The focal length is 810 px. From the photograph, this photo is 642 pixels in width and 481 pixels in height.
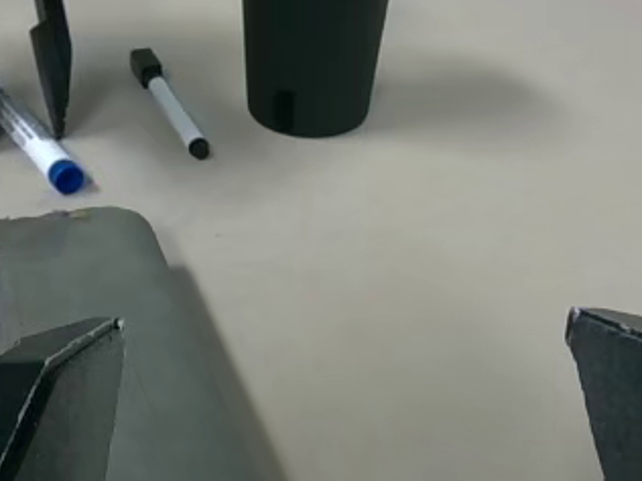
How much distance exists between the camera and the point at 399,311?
0.270m

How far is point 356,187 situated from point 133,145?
0.101 meters

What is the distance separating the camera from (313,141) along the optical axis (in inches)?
14.23

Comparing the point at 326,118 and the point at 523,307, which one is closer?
the point at 523,307

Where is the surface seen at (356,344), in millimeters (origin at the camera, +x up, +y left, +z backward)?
(-33, -11, -256)

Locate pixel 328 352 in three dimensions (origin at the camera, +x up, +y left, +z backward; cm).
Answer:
(-3.5, -0.2, -25.2)

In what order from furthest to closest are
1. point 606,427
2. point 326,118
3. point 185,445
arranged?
point 326,118
point 185,445
point 606,427

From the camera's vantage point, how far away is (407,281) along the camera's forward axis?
0.931 ft

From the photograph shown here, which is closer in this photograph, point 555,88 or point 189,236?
point 189,236

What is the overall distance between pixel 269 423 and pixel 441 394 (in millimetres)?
53

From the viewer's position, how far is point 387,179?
0.339 metres

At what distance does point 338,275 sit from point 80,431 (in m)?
0.204

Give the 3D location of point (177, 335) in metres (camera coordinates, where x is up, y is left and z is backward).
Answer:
(-0.027, 0.041, -0.222)

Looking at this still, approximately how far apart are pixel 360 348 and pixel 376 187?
0.322 ft

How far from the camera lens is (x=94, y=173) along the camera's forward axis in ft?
1.071

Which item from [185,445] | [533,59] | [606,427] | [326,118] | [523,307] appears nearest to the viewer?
[606,427]

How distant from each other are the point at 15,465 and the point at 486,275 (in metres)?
0.242

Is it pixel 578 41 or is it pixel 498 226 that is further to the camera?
pixel 578 41

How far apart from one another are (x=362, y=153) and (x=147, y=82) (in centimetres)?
11.2

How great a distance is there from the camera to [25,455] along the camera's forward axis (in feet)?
0.216

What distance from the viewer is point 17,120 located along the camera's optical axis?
0.332 meters

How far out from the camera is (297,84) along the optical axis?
0.338 metres

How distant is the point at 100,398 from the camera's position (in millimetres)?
92
